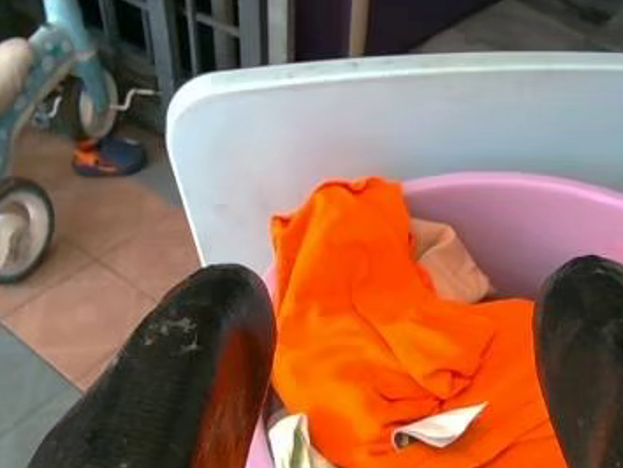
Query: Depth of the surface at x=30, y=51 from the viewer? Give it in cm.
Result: roughly 127.0 centimetres
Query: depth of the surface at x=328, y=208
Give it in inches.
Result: roughly 15.8 inches
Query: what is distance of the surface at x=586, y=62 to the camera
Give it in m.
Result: roughly 0.483 metres
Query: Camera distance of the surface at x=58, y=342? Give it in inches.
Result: roughly 43.9 inches
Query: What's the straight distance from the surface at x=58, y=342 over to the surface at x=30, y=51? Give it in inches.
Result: roughly 20.2 inches
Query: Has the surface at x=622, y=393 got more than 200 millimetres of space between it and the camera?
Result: no
